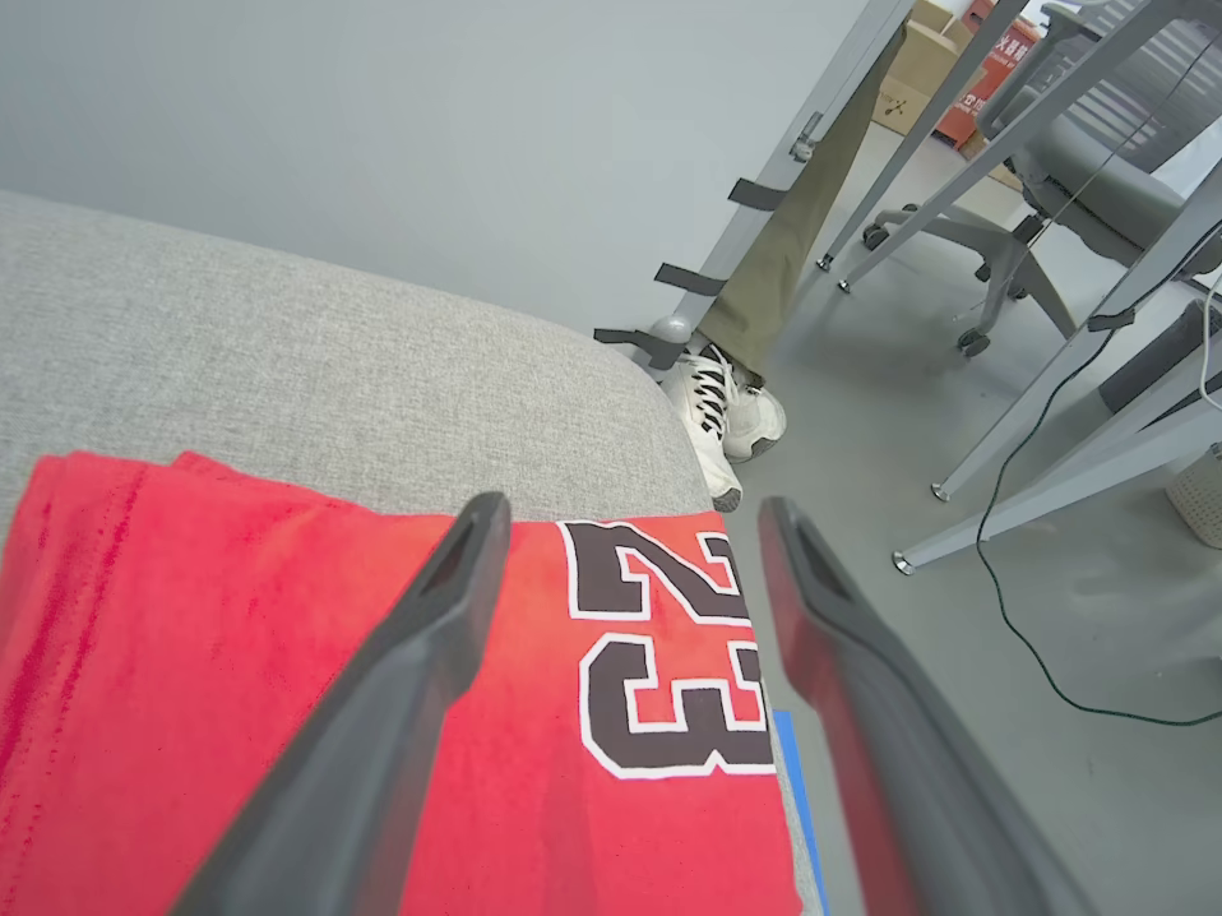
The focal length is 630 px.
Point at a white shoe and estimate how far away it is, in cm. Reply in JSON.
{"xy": [757, 422], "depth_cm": 84.2}
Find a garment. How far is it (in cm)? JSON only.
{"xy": [200, 582], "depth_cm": 16.6}
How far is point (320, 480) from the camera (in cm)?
23.0
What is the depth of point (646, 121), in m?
0.458
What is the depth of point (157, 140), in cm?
43.5
